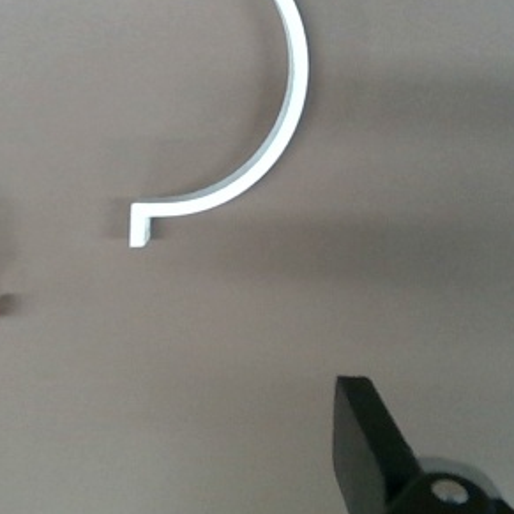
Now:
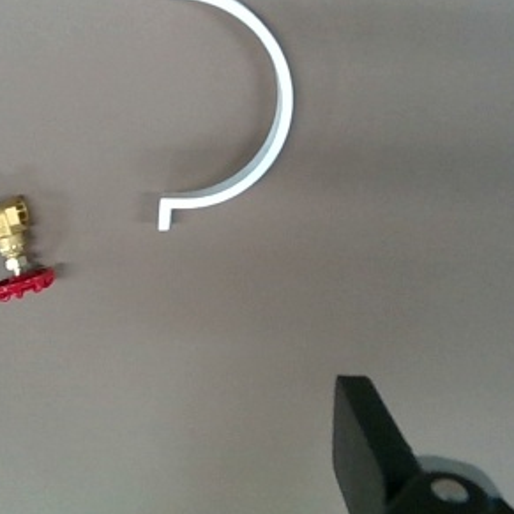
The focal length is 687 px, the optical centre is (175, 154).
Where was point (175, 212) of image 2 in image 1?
[155, 223]
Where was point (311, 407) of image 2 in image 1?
hidden
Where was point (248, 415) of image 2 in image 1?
[259, 500]
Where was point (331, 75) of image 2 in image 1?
[359, 32]
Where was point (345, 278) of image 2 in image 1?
[385, 311]
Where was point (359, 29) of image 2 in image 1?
out of view
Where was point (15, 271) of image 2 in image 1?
out of view
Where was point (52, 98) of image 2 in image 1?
out of view
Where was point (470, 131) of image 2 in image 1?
out of view
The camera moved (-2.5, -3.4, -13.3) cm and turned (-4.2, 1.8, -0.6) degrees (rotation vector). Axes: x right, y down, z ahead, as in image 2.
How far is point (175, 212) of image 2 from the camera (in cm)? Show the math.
Match in image 1: (155, 223)
Lens distortion: small
With the camera's turn undone = (155, 223) rotated by (4.2, -1.8, 0.6) degrees = (133, 172)
Disparity in x = 133 - 175 = -42 px
Pixels from centre = 133 - 175 = -42 px
Depth = (focal length * move right - pixels from centre * move ahead) / disparity = (687 * (-2.5) - (-42) * (-13.3)) / (-42) = (-1717.5 - 558.6) / (-42) = -2276.1 / (-42) = 54.2 cm
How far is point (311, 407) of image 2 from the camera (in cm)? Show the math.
Match in image 1: hidden, so can't triangulate
Depth by eye: about 58.7 cm
